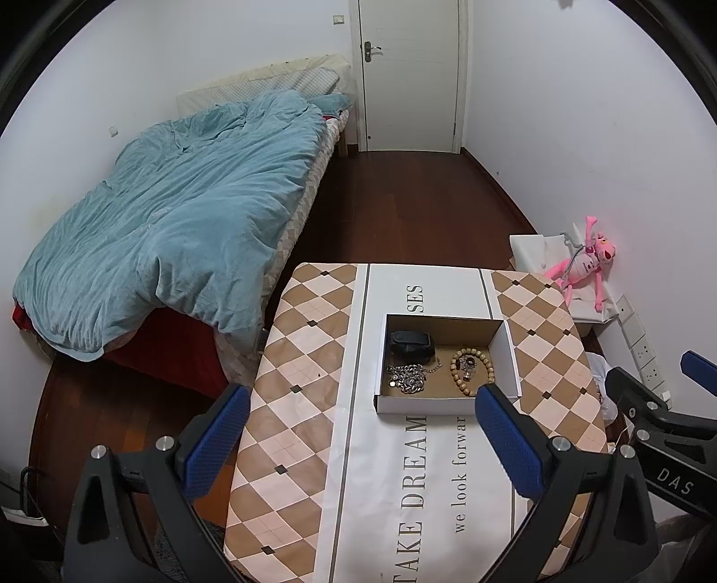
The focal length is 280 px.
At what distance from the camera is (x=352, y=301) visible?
0.488 metres

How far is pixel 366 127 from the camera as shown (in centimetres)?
203.0

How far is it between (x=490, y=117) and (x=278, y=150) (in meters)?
1.625

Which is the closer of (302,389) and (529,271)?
(302,389)

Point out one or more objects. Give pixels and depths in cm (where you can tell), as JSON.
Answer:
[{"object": "silver chain", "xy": [406, 377]}, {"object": "blue quilt", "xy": [178, 211], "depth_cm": 42.6}, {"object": "wooden bead bracelet", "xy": [467, 368]}, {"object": "table", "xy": [305, 358], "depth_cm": 41.7}, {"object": "small open cardboard box", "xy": [448, 401], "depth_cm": 29.8}, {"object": "black watch", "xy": [411, 345], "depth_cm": 36.9}]

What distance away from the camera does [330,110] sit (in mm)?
1435

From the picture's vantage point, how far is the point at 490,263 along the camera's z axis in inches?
47.47

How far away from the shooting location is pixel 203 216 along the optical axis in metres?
0.424

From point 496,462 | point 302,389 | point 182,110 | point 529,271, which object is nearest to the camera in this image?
point 496,462

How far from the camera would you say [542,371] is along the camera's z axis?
37.2 centimetres

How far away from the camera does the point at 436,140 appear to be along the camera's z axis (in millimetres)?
2096

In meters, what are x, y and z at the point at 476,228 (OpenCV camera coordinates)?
(0.637, -0.420, 1.381)

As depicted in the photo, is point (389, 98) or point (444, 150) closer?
point (389, 98)

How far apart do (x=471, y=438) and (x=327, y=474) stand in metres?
0.196

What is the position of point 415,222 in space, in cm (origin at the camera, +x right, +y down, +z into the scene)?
(29.9, -45.1, 143.0)

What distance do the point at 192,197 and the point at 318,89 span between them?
164.4 centimetres

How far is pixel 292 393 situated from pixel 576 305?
3.133 feet

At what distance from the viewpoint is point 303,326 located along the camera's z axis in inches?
17.98
